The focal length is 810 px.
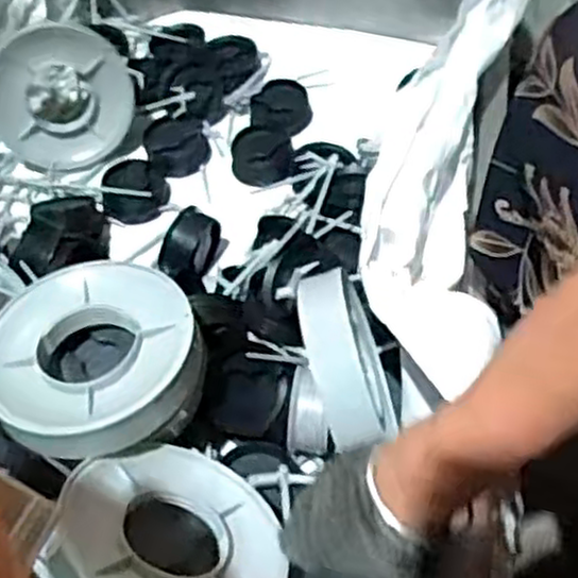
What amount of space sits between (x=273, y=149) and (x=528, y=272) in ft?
1.410

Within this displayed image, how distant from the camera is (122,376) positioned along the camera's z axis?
1.898ft

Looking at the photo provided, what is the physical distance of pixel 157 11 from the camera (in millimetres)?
1107

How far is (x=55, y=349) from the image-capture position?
2.031ft

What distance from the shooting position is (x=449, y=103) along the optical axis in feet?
2.169

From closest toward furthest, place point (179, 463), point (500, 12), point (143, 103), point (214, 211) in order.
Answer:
point (179, 463), point (500, 12), point (214, 211), point (143, 103)

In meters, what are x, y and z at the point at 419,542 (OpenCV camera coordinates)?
(0.068, 0.132, 0.430)

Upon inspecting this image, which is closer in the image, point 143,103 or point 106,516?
point 106,516

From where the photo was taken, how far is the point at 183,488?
0.576 metres

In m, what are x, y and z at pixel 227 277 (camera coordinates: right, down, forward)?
(-0.059, -0.011, 0.777)

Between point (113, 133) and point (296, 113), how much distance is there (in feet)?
0.702

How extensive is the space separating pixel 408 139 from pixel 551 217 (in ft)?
0.666

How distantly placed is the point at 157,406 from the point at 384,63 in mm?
609

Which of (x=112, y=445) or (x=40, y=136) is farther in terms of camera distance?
(x=40, y=136)

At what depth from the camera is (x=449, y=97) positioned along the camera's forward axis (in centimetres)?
66.3

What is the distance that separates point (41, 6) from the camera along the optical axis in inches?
39.92

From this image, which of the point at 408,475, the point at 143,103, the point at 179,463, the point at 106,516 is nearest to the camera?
the point at 408,475

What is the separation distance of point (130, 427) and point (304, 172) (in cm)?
40.4

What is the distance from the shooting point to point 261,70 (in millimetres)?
1027

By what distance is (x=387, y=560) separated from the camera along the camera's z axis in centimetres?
43.9

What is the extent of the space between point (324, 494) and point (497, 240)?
8.03 inches

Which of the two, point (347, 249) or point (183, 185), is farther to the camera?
point (183, 185)

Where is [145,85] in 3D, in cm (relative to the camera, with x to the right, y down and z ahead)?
(-17.8, -25.2, 99.6)
